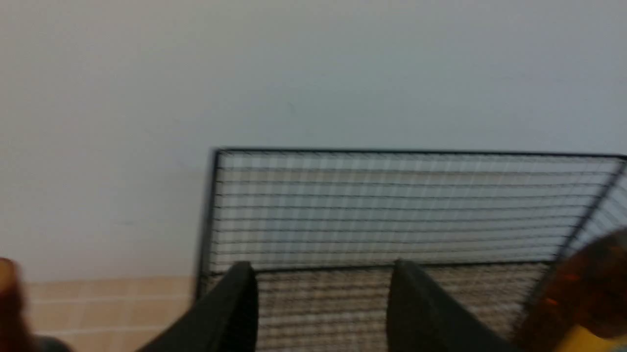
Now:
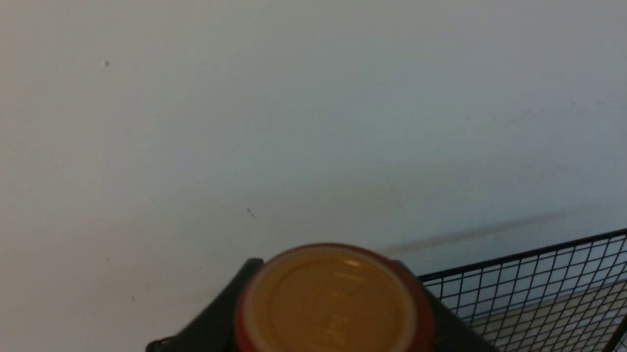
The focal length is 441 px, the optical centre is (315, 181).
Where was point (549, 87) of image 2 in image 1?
[557, 43]
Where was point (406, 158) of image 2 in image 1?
[435, 75]
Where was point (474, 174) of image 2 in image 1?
[485, 106]
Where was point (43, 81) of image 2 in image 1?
out of view
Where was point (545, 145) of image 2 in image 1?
[546, 96]
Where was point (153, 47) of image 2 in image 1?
out of view
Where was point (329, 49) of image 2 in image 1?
out of view
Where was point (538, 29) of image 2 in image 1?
out of view
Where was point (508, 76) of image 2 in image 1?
[526, 24]
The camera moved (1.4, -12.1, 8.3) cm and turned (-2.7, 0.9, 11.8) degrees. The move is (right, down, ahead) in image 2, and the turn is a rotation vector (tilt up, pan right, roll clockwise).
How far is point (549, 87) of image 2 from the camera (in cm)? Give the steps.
Match in image 1: (557, 43)
Lens distortion: small
With the camera's turn undone = (557, 43) rotated by (2.7, -0.9, -11.8) degrees = (517, -26)
Disparity in y = -26 - 87 = -113 px
Pixels from centre = -26 - 181 = -207 px
Depth = (focal length * move down - pixels from centre * move ahead) / disparity = (441 * (-12.1) - (-207) * 8.3) / (-113) = (-5336.1 - (-1718.1)) / (-113) = -3618 / (-113) = 32.0 cm
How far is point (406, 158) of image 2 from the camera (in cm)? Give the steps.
Match in image 1: (435, 75)
Lens distortion: small
With the camera's turn undone = (435, 75) rotated by (2.7, -0.9, -11.8) degrees = (403, 31)
Disparity in y = 31 - 158 = -127 px
Pixels from centre = 31 - 181 = -150 px
Depth = (focal length * move down - pixels from centre * move ahead) / disparity = (441 * (-12.1) - (-150) * 8.3) / (-127) = (-5336.1 - (-1245)) / (-127) = -4091.1 / (-127) = 32.2 cm
